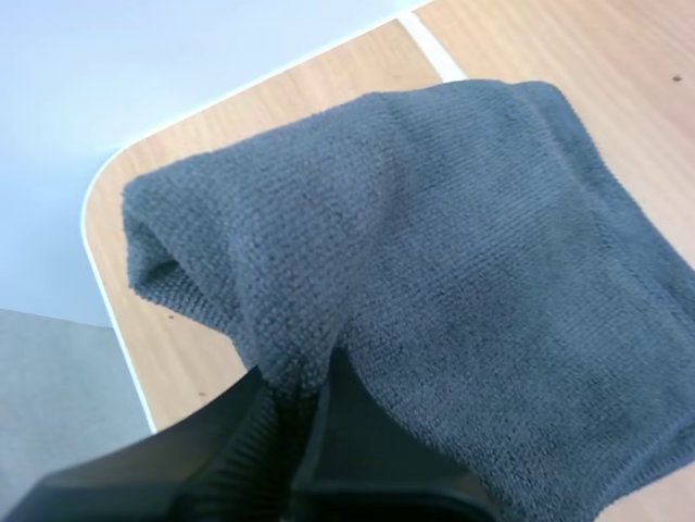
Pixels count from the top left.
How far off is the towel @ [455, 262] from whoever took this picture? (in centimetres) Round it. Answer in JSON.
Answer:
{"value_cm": 16}
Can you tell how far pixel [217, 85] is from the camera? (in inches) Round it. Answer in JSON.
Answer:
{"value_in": 9}
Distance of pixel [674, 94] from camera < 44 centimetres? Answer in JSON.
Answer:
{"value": true}
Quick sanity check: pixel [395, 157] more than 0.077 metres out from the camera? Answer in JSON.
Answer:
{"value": true}
